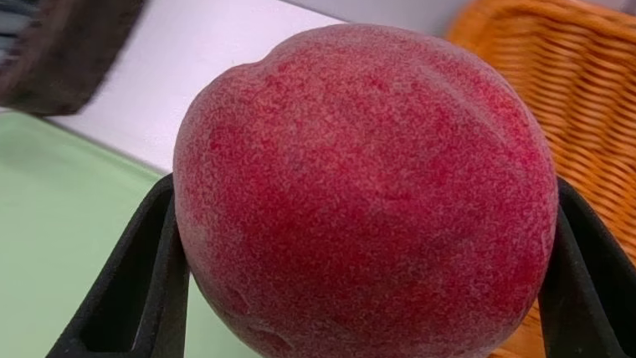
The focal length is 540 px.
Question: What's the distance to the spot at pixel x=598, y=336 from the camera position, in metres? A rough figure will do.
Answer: 0.08 m.

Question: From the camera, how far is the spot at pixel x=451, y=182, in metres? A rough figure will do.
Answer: 0.08 m.

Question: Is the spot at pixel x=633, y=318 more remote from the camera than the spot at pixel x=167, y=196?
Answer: No.

